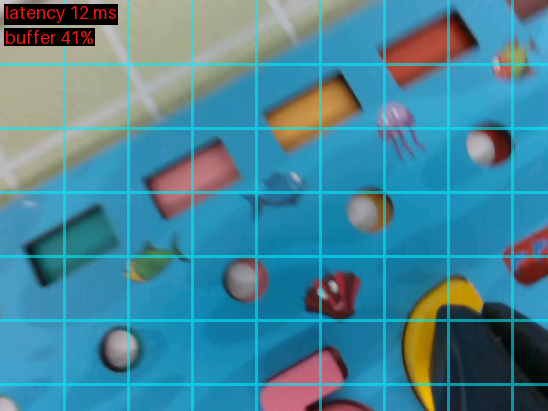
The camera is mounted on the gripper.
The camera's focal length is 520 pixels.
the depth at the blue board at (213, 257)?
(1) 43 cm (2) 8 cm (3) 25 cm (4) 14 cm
(4)
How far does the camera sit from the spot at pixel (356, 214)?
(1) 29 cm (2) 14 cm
(2)
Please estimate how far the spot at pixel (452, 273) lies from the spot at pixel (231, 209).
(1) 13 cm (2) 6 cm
(2)
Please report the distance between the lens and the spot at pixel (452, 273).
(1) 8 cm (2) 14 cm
(2)
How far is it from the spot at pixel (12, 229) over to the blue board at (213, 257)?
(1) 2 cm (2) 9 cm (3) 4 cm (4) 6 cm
(4)
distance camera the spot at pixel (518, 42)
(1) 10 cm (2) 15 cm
(2)
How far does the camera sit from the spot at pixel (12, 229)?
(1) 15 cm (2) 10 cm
(1)
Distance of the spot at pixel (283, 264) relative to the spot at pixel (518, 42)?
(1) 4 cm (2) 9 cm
(2)
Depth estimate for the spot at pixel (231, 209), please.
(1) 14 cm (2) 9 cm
(1)
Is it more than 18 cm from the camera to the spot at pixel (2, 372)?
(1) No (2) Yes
(1)
